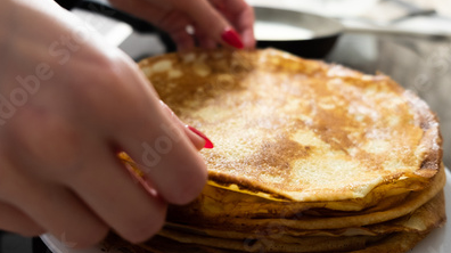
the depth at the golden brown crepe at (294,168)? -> That's 14.4 in.
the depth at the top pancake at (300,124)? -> That's 16.5 in.
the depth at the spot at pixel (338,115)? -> That's 17.2 in.
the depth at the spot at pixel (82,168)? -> That's 10.1 in.
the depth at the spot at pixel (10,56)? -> That's 9.7 in.
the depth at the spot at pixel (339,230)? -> That's 13.0 in.
